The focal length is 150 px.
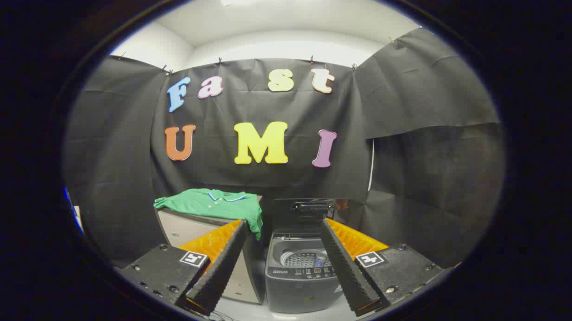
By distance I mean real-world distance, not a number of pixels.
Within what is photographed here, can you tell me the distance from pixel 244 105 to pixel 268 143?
1.181 ft

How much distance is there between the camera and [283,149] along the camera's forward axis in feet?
3.16

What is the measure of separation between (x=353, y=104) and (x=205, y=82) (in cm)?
119.7

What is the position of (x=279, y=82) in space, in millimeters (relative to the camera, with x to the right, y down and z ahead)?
(-52, -665, 963)

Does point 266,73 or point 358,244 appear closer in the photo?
point 358,244

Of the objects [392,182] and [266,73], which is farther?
[266,73]

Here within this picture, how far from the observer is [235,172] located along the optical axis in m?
0.95

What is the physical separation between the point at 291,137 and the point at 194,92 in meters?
0.92

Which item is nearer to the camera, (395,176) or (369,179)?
(395,176)

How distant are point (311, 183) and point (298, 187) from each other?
0.300ft

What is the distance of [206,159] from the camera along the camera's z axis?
939 millimetres

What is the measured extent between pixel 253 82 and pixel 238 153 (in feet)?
2.04

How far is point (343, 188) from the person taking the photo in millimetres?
994

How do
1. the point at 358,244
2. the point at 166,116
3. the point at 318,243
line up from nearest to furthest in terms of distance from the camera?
the point at 358,244 → the point at 318,243 → the point at 166,116

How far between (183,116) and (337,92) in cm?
122.2

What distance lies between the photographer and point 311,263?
1.701ft

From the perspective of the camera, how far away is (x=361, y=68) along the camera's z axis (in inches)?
33.53

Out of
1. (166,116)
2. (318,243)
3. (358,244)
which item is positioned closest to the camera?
(358,244)

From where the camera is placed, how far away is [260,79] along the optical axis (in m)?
0.95

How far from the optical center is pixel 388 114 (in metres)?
0.69

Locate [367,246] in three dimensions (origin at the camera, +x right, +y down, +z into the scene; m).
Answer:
(0.061, 0.072, 0.079)

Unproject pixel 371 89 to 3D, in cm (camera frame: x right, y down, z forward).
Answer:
(60.6, -58.9, 80.8)

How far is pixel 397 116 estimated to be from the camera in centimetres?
62.5
